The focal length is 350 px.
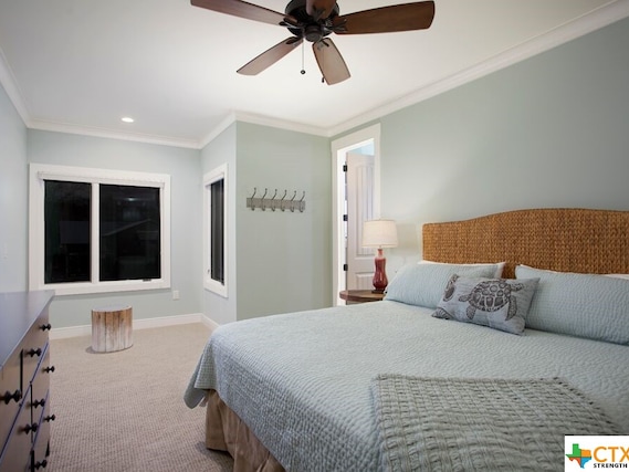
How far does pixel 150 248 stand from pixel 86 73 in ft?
7.91

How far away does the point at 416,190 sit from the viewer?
327 centimetres

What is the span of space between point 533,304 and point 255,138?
3.09 m

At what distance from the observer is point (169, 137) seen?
466cm

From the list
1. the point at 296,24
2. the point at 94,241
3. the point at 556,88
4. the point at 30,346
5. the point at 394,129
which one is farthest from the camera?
the point at 94,241

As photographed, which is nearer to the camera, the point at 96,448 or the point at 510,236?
the point at 96,448

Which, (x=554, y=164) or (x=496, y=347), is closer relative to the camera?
(x=496, y=347)

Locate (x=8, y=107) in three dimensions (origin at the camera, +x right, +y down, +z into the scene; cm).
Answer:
(-270, -113, 310)

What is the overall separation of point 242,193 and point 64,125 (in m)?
2.32

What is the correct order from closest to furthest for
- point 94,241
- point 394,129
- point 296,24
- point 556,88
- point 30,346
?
point 30,346
point 296,24
point 556,88
point 394,129
point 94,241

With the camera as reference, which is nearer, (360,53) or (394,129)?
(360,53)

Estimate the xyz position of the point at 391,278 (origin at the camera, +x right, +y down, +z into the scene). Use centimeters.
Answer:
(78, 42, 351)

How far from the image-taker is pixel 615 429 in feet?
2.95

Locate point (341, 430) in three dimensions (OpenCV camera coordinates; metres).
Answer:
(0.08, 0.55, 0.99)

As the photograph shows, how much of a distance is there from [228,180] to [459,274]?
2.67m

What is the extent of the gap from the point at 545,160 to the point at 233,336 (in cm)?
229

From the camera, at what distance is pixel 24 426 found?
1.23 meters

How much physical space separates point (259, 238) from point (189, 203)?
5.16 feet

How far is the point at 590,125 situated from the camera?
214cm

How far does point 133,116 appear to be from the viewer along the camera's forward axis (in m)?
3.86

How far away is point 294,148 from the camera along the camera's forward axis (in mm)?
4178

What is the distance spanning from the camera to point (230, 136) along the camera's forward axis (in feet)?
12.9

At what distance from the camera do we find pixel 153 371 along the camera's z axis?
311 centimetres
